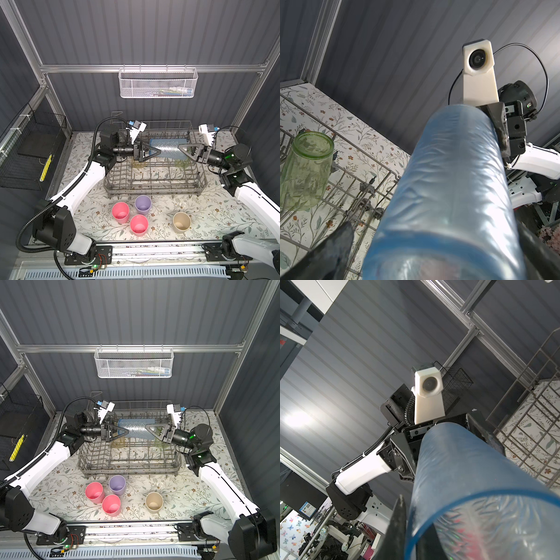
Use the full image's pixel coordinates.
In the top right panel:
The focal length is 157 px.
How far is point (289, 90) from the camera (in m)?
0.556
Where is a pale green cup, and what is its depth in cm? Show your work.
Position in the image: (308, 169)
Edge pixels: (293, 210), (319, 132)
Size in pixels = √((319 − 293)² + (210 − 132)²) = 82 px
Real size ≈ 15.2 cm
Depth = focal length × real size / size in pixels = 157 × 15.2 / 82 = 29.1 cm
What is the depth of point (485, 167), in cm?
8.7
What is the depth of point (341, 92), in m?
0.701
